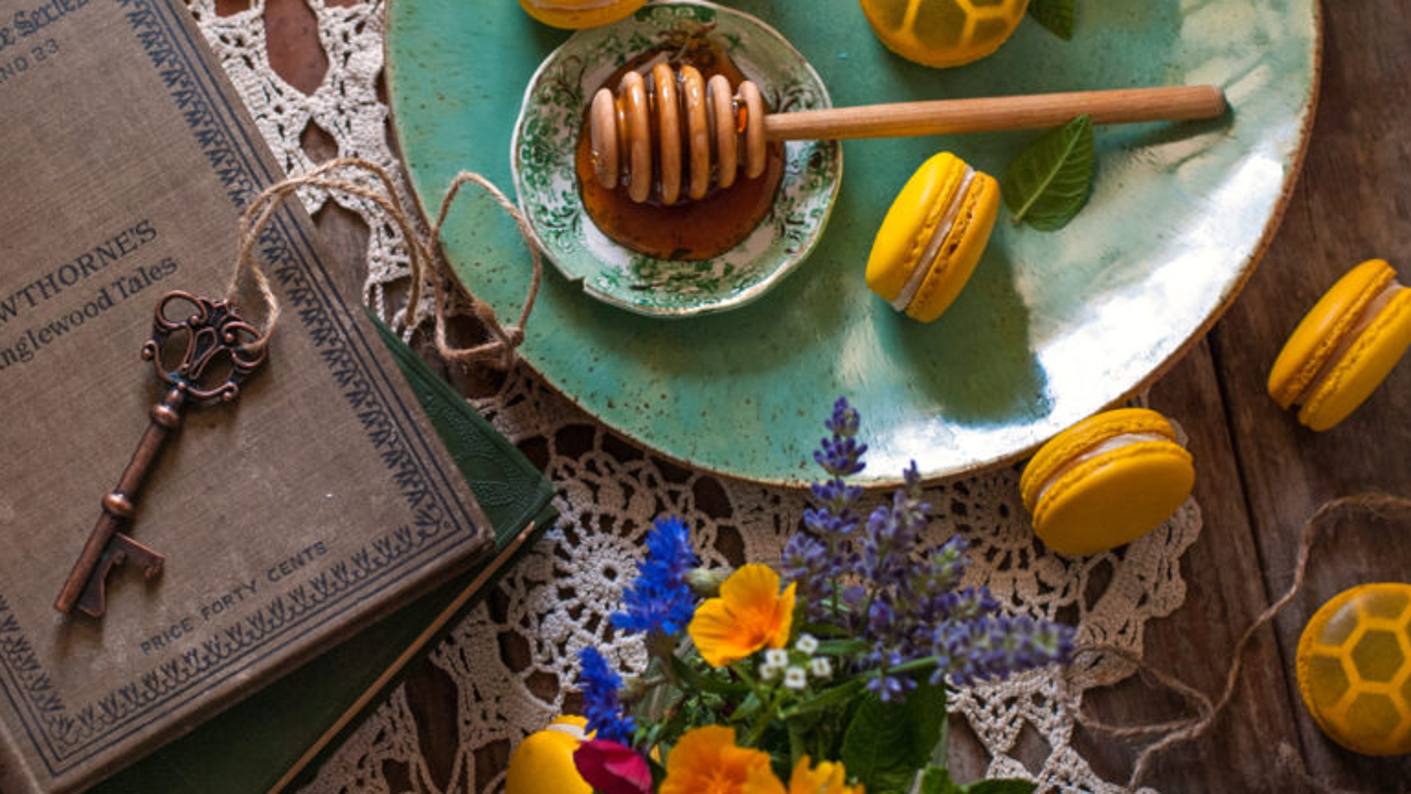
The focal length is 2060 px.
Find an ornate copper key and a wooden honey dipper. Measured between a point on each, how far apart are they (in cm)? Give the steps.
Ornate copper key: pixel (188, 377), depth ≈ 47.0 cm
Wooden honey dipper: pixel (750, 129), depth ≈ 49.2 cm
Offset in the image plane ≈ 14.3 cm
Depth offset = 49.2 - 47.0 = 2.2 cm
Straight-line distance = sqrt(offset in the image plane^2 + depth offset^2) = sqrt(14.3^2 + 2.2^2) = 14.5 cm
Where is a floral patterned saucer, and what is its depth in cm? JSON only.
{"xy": [649, 271], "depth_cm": 50.4}
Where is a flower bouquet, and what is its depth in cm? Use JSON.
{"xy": [800, 726], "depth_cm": 40.0}
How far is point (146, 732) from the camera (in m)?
0.462
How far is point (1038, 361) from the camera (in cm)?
50.0
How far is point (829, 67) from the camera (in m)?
0.514
